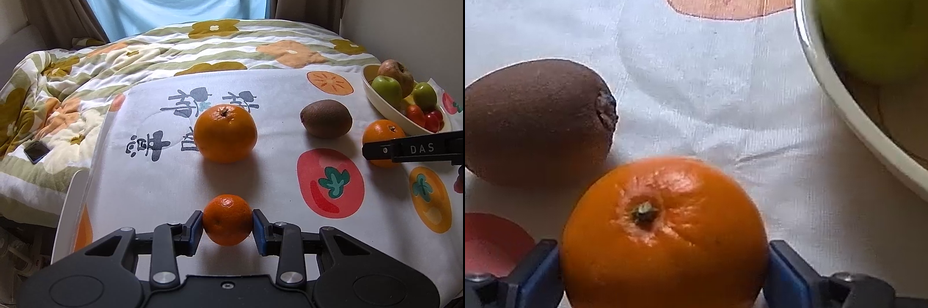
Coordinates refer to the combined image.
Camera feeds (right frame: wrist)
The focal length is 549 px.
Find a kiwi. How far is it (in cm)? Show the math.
Position in the image: (532, 122)
Endpoints: (526, 189), (536, 60)
Span in the image = sqrt((536 - 526)^2 + (189 - 60)^2) = 129 px
Physical span ≈ 4.7 cm
Distance = focal length * physical span / span in the image = 549 * 4.7 / 129 = 20.0 cm
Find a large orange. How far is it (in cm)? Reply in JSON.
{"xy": [664, 254], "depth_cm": 11.8}
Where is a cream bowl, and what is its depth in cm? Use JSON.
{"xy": [873, 141], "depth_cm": 15.1}
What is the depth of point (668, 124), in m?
0.214
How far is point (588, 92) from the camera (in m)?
0.191
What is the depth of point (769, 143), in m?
0.200
